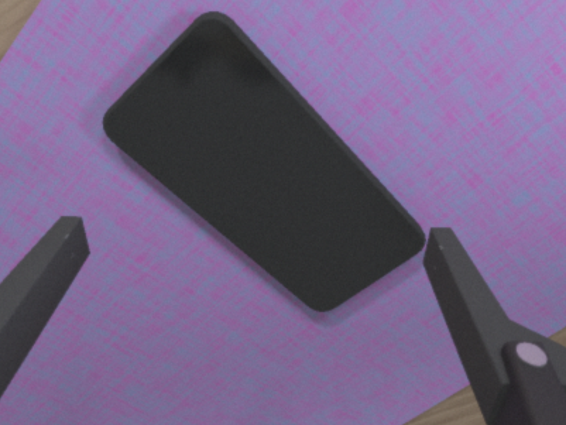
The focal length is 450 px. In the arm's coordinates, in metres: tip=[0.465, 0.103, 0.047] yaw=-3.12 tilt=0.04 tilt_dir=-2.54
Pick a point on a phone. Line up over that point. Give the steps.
Phone: at (261, 165)
Where the gripper would land: (262, 127)
Gap right in the picture ≈ 0.000 m
Gap up in the picture ≈ -0.017 m
Picture right, in the arm's axes = (cos(yaw), sin(yaw)) = (cos(-3.12), sin(-3.12)) = (-1.000, -0.022)
Picture up, in the arm's axes = (-sin(yaw), cos(yaw)) = (0.022, -1.000)
Move = gap right × picture right + gap up × picture up = 0.000 × (-1.000, -0.022) + (-0.017) × (0.022, -1.000) = (0.000, 0.017) m
New position = tip + move = (0.465, 0.103) + (0.000, 0.017) = (0.465, 0.120) m
Length of the move = √(0.000² + 0.017²) = 0.017 m
Lined up before moving (within 0.02 m)? 0.017 < 0.02, so yes
